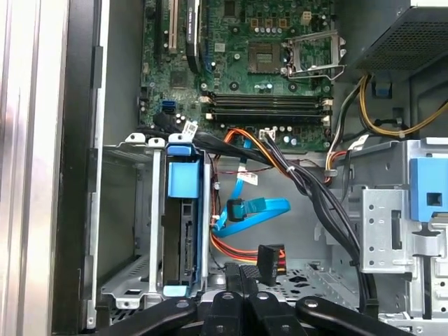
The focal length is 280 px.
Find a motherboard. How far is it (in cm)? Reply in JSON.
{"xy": [222, 66], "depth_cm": 35.7}
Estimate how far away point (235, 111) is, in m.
0.34
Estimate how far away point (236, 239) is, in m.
0.36
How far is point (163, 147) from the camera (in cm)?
20.9
